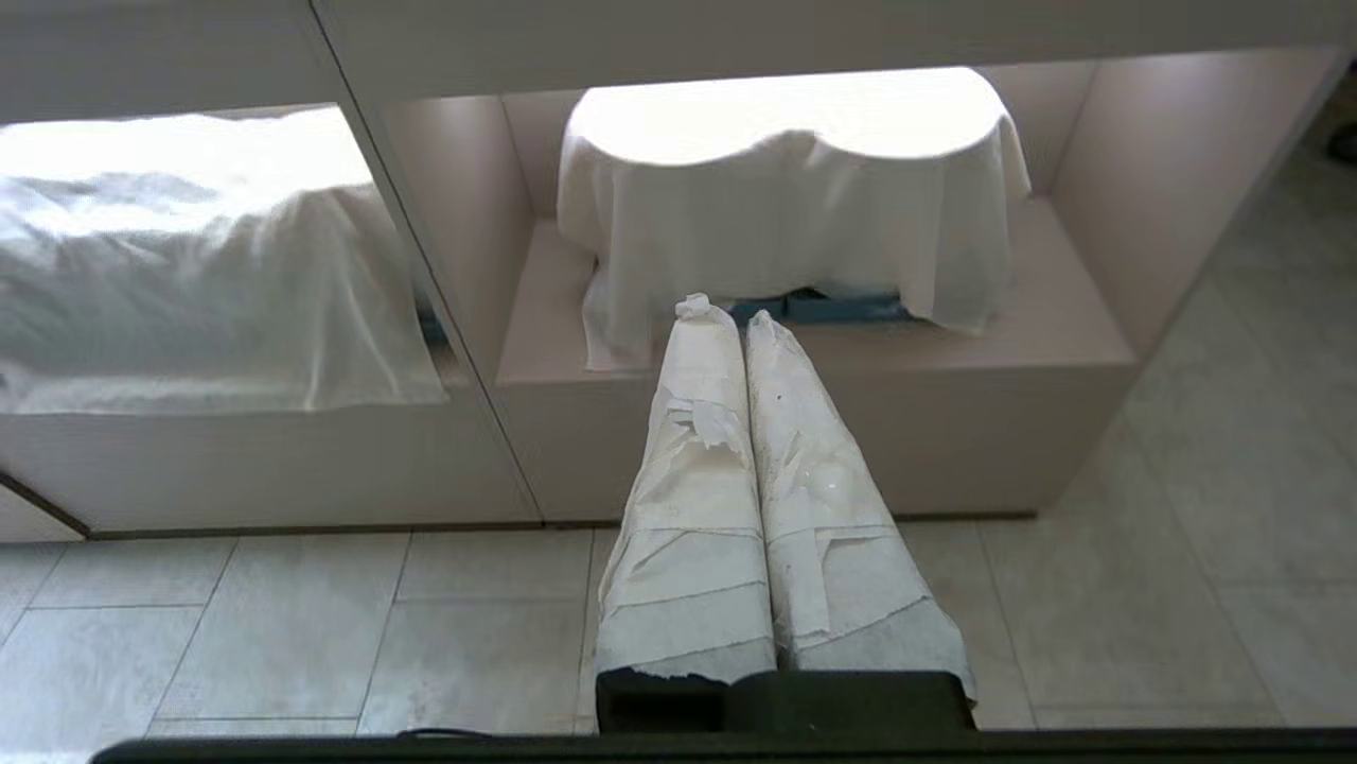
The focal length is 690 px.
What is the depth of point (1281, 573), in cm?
109.6
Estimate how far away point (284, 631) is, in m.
1.139
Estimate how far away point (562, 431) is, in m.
0.984
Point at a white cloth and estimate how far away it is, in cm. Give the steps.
Location: (765, 187)
Opposite edges: (562, 230), (1009, 201)
Span in the image = sqrt((1009 - 562)^2 + (230 - 201)^2) = 448 px
Physical span ≈ 55.6 cm
Distance = focal length * physical span / span in the image = 690 * 55.6 / 448 = 85.6 cm
